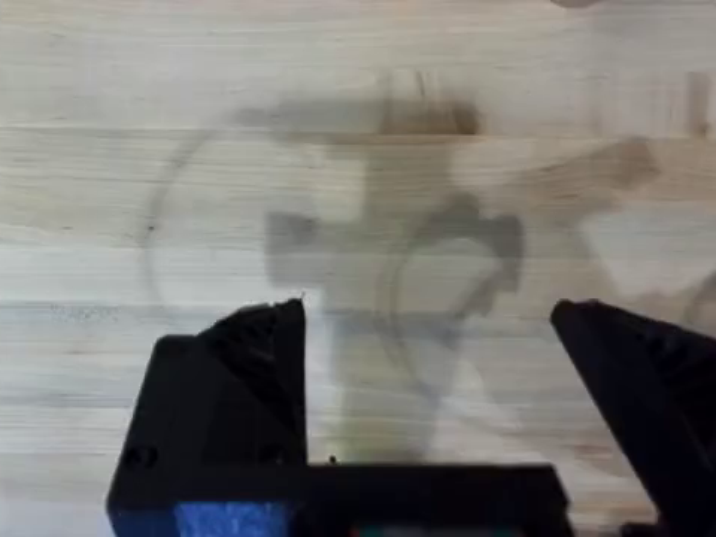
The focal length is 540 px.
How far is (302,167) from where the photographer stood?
0.414m

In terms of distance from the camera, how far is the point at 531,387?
17.97 inches

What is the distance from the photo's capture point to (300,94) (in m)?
0.404

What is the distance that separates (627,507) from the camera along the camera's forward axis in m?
0.482

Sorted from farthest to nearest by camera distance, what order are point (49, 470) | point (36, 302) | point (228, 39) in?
point (49, 470)
point (36, 302)
point (228, 39)

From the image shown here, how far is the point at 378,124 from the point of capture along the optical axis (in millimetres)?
411

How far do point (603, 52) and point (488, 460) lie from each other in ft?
1.075

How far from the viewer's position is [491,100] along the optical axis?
412 millimetres

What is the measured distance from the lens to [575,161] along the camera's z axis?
0.423 m

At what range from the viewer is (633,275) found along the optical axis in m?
0.443

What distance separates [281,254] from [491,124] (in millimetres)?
186

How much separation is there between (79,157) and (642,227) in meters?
0.435

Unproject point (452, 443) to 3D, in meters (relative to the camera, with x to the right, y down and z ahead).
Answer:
(0.078, 0.147, 0.463)

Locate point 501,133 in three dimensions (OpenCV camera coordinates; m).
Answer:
(0.106, -0.100, 0.417)

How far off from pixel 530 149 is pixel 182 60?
26.7 centimetres

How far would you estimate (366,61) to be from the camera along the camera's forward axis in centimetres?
40.2

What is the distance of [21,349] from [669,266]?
52.4cm

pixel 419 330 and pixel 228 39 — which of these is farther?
pixel 419 330

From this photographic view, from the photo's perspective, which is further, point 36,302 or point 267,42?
point 36,302

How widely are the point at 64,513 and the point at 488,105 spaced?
0.494 meters

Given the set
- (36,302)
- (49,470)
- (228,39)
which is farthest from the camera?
(49,470)

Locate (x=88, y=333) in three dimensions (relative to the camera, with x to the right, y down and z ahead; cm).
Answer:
(-22.2, 5.4, 43.0)
